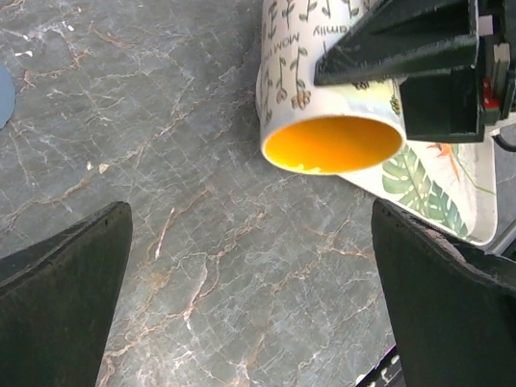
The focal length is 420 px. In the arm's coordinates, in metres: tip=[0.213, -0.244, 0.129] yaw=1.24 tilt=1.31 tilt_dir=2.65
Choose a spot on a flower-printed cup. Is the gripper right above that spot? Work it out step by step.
Flower-printed cup: at (331, 128)
Where the gripper would land: (143, 256)
Gap right in the picture: about 0.106 m
Gap up in the picture: about 0.088 m
Picture right, in the arm's axes = (cos(yaw), sin(yaw)) = (cos(1.24), sin(1.24)) = (0.325, 0.946)
Picture up, in the arm's axes = (-sin(yaw), cos(yaw)) = (-0.946, 0.325)
Move = gap right * picture right + gap up * picture up = 0.106 * (0.325, 0.946) + 0.088 * (-0.946, 0.325) = (-0.049, 0.129) m
Target = tip + move = (0.213, -0.244) + (-0.049, 0.129) = (0.164, -0.115) m
Length of the move = sqrt((-0.049)^2 + 0.129^2) = 0.138 m
Lined up (within 0.02 m)? 0.138 >= 0.02, so no
